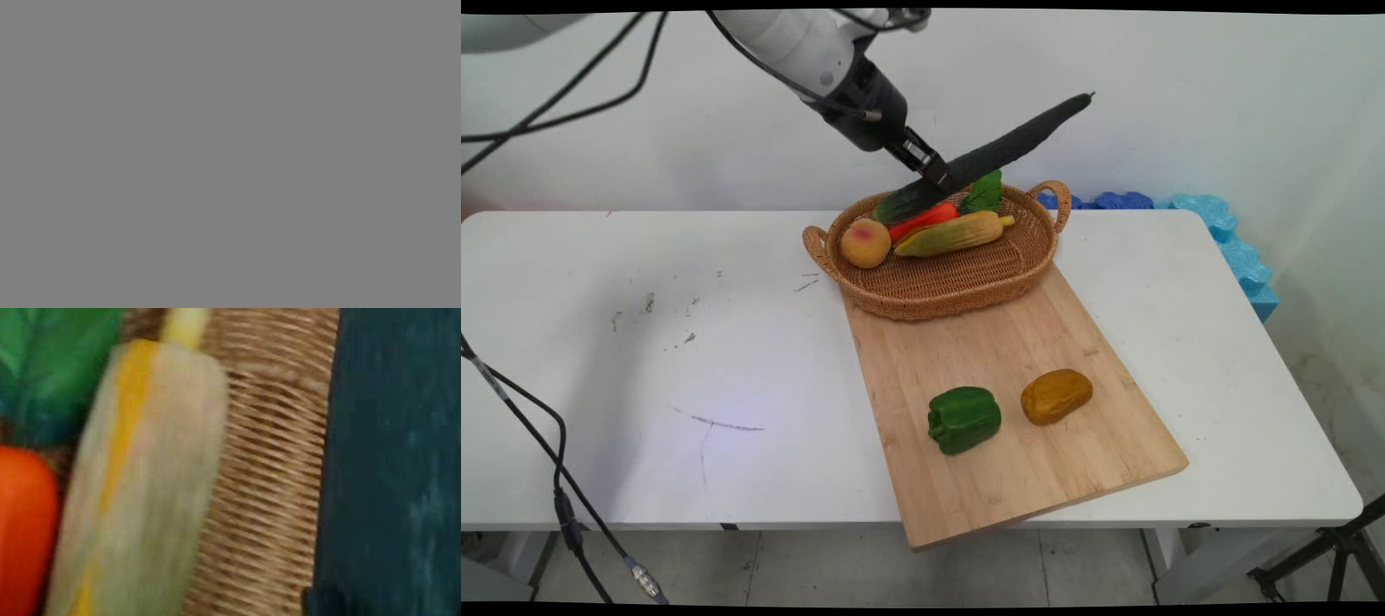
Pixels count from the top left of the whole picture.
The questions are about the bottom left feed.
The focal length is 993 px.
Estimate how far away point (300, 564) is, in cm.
41.6
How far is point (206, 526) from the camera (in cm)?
41.9
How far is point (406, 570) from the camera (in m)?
0.18
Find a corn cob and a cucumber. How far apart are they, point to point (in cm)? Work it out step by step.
Corn cob: pixel (130, 564), depth ≈ 35.8 cm
Cucumber: pixel (410, 450), depth ≈ 17.8 cm
Gap in the image plane ≈ 7.6 cm
Depth gap = 35.8 - 17.8 = 18.0 cm
Total distance = sqrt(gap in the image plane^2 + depth gap^2) = sqrt(7.6^2 + 18.0^2) = 19.5 cm
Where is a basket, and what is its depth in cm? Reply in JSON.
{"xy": [264, 531], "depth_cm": 42.0}
